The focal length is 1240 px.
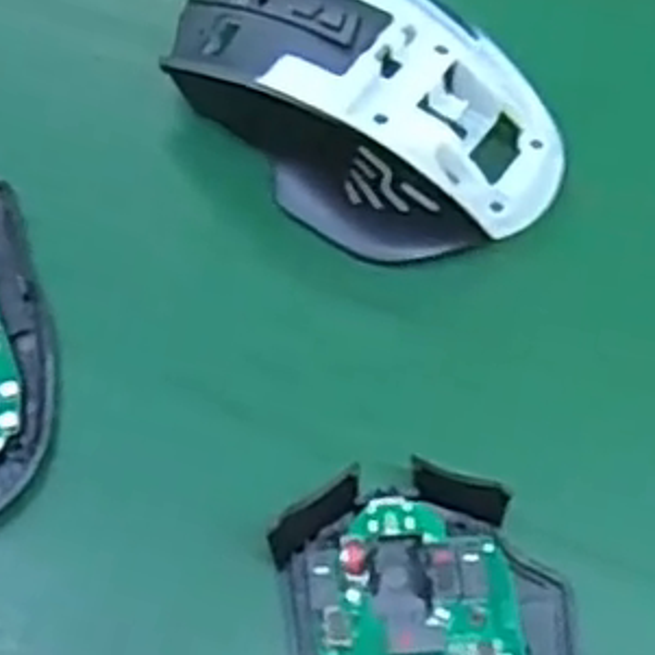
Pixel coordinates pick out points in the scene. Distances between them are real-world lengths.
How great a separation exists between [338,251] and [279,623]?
10.1 cm

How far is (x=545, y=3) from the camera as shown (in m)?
0.385

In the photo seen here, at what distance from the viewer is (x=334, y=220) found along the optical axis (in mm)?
341

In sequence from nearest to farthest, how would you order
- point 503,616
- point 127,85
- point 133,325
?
1. point 503,616
2. point 133,325
3. point 127,85

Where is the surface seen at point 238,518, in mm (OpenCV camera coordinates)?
(-22, 47, 309)

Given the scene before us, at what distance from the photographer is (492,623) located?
294 millimetres

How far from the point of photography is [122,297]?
1.098 ft

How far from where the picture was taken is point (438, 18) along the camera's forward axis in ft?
1.112

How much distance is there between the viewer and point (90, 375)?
1.066 feet

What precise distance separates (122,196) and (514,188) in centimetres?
11.0

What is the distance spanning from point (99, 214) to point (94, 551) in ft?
0.312

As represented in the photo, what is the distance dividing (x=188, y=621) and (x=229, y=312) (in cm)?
8.1

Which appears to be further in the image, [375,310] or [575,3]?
[575,3]

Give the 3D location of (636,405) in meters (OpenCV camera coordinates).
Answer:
(0.078, 0.019, 0.324)

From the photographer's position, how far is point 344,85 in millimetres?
325

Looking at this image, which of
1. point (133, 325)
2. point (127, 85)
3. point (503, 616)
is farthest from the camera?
point (127, 85)

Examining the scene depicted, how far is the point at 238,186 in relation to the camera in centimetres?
35.0

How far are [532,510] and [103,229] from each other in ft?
0.450

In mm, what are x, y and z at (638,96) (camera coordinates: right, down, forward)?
(91, -67, 362)

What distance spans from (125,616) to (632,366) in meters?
0.142

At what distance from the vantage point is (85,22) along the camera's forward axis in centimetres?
37.8

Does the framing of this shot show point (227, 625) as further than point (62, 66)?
No

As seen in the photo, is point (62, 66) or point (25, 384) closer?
point (25, 384)
